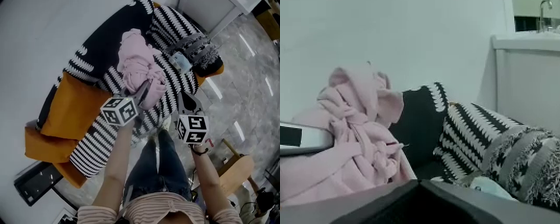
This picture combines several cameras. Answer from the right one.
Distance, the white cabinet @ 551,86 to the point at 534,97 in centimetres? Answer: 10.4
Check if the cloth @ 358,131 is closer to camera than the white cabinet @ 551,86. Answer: yep
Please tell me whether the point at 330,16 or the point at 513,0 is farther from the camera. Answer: point at 513,0
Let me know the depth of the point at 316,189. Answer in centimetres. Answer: 13.7
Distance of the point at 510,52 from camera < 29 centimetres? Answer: nope
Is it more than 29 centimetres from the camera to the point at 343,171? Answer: nope
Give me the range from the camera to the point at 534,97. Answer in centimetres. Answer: 65.6
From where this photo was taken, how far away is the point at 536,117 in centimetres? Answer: 67.5
